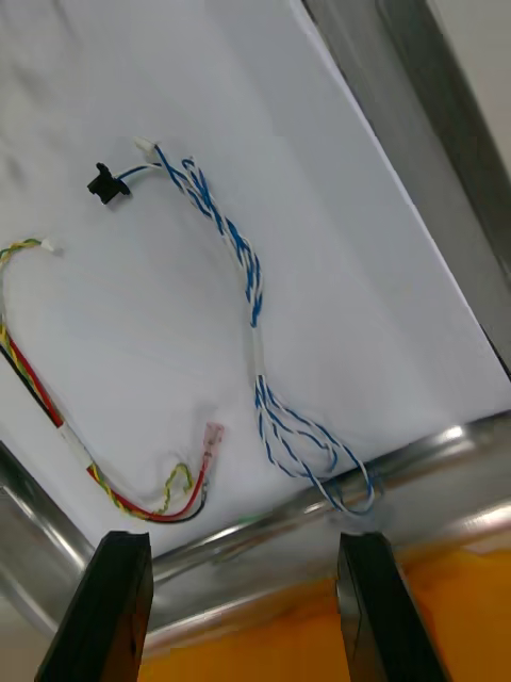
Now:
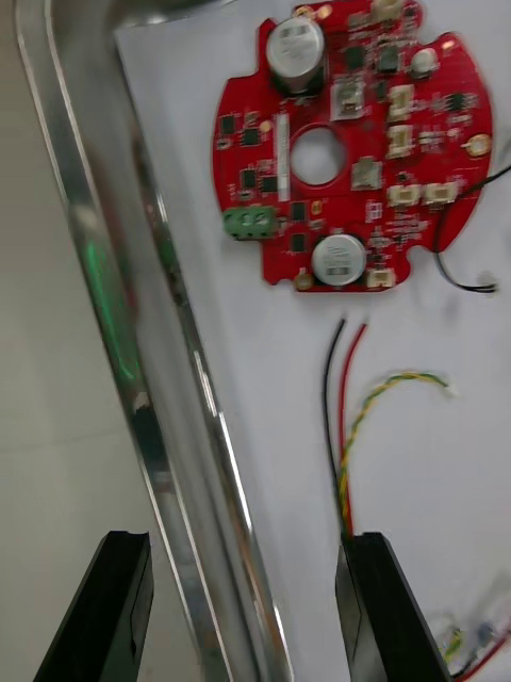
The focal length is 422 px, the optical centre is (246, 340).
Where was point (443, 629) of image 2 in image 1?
[173, 468]
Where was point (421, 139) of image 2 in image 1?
out of view
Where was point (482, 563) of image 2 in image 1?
[173, 397]
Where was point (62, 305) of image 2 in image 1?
out of view
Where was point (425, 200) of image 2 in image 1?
out of view
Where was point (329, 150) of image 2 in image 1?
out of view
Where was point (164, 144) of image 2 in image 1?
out of view
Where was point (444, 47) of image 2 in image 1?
out of view
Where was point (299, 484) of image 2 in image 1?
out of view
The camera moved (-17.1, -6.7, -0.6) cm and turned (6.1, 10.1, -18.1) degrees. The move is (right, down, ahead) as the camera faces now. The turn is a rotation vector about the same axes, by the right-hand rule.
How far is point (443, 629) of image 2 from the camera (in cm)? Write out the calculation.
Same point in image 1: (173, 468)
Lens distortion: small
Without the rotation = (173, 468) rotated by (-6.1, -10.1, 18.1) degrees = (42, 483)
Parallax in x = 42 - 443 = -401 px
Pixels from centre = 42 - 246 = -204 px
Depth = (focal length × move right - pixels from centre × move ahead) / parallax = (422 × (-17.1) - (-204) × (-0.6)) / (-401) = (-7216.2 - 122.4) / (-401) = -7338.6 / (-401) = 18.3 cm
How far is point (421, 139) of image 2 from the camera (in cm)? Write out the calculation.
Same point in image 1: out of view, so can't triangulate
Depth ≈ 13.2 cm
